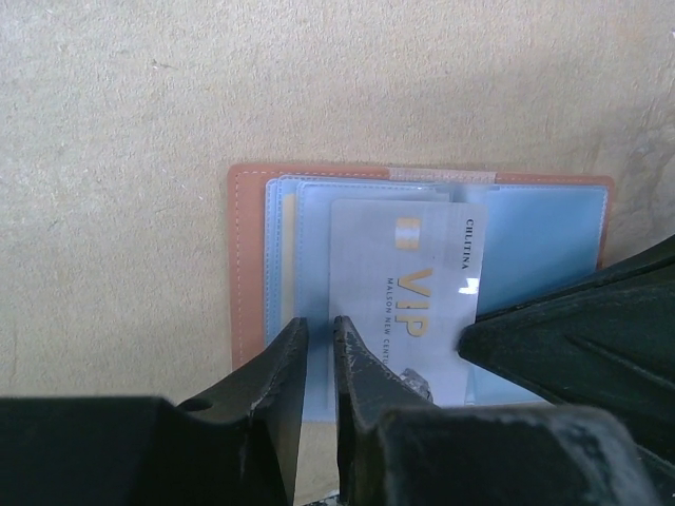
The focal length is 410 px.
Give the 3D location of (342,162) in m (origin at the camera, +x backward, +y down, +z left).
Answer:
(-0.153, -0.035, 0.000)

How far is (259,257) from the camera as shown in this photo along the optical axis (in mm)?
153

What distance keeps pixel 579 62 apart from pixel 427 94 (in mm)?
69

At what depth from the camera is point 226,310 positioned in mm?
154

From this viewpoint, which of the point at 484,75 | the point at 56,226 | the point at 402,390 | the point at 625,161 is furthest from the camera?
the point at 625,161

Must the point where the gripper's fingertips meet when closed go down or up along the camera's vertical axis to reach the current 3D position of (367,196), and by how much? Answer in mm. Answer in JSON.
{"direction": "up", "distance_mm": 46}

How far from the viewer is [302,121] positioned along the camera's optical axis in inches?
5.77

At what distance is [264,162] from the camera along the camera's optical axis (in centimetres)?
14.6

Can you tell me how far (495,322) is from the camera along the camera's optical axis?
14.6cm

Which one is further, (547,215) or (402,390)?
(547,215)

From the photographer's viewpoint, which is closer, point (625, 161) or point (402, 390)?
point (402, 390)

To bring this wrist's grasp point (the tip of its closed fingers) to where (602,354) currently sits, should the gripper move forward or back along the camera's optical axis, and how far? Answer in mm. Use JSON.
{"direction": "back", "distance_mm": 18}

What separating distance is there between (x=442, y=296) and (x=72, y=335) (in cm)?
13.5

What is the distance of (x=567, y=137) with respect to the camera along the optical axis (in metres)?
0.17

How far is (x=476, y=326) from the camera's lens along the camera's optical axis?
0.497ft

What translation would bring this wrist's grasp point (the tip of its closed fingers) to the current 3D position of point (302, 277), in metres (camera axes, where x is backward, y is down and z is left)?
(-0.004, -0.017, 0.007)

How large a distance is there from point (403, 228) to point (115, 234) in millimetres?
101

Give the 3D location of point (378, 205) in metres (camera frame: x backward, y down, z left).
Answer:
(-0.148, -0.019, -0.013)

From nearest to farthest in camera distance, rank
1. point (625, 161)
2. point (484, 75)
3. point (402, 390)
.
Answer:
point (402, 390) → point (484, 75) → point (625, 161)

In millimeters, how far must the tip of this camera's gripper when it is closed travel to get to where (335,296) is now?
13

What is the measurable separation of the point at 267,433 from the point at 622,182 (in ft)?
0.64

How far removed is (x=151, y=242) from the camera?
0.14 m

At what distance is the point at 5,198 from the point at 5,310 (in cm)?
3.8

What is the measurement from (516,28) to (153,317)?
17.6cm

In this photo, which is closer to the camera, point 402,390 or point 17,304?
point 402,390

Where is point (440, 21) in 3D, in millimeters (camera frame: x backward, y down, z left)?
(-151, -87, -36)

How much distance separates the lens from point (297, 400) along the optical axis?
4.33 inches
